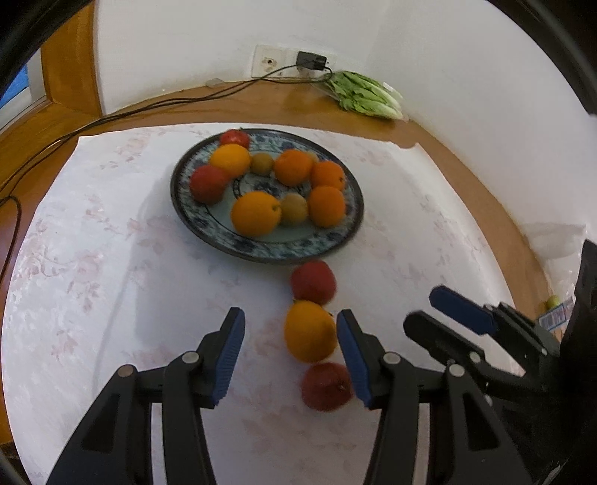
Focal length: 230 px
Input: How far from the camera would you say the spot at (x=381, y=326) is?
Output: About 16.3 cm.
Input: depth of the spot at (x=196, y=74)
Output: I'd say 32.6 cm.
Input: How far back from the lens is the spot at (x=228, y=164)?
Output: 17.5 cm or so.
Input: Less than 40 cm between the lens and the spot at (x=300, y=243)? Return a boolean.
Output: true
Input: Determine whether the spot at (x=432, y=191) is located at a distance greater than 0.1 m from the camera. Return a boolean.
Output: true
